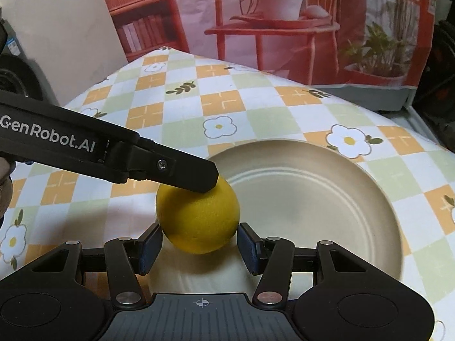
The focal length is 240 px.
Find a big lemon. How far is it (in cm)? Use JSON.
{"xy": [198, 222], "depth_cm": 12.4}
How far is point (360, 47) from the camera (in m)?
0.641
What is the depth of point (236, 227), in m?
0.137
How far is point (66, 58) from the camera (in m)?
0.967
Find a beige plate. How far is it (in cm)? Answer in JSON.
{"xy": [300, 192], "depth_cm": 19.6}
